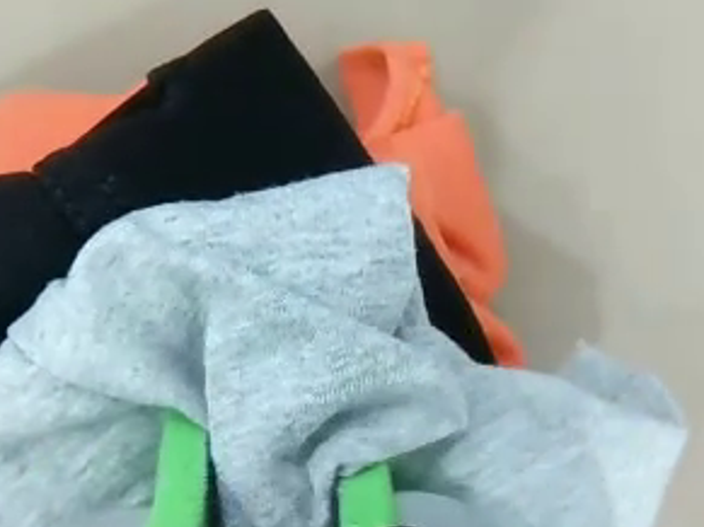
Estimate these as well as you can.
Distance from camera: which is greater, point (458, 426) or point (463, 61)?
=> Point (463, 61)
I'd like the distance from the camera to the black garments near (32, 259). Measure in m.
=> 0.144 m
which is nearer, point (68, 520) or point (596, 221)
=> Point (68, 520)
